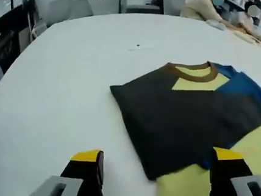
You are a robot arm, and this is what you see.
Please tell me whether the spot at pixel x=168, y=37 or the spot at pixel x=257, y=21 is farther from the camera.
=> spot at pixel x=257, y=21
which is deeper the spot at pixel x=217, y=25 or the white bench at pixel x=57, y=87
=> spot at pixel x=217, y=25
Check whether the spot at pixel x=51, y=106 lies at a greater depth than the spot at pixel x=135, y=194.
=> Yes
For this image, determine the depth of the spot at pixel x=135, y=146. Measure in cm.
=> 14.7
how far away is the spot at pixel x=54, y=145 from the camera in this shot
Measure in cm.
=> 14.7
